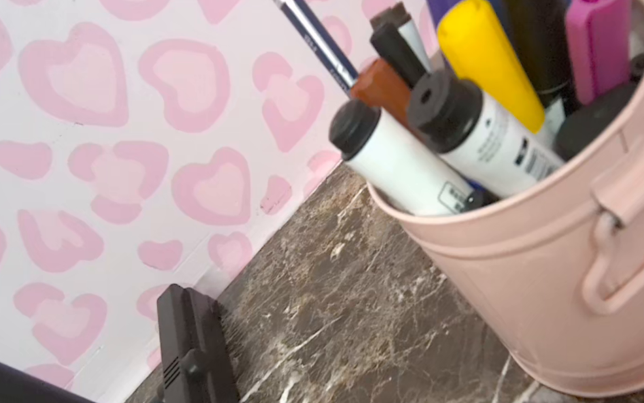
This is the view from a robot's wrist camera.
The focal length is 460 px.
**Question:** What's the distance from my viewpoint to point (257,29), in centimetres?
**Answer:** 41.2

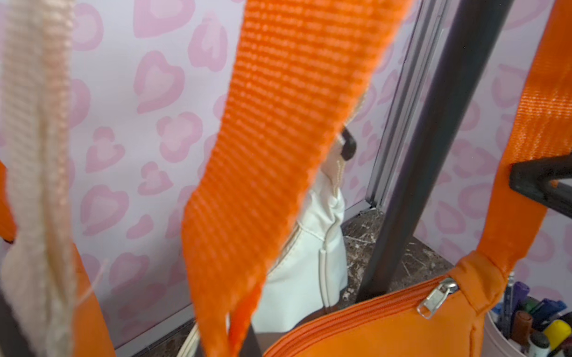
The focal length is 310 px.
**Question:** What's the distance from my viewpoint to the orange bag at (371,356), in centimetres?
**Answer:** 28.6

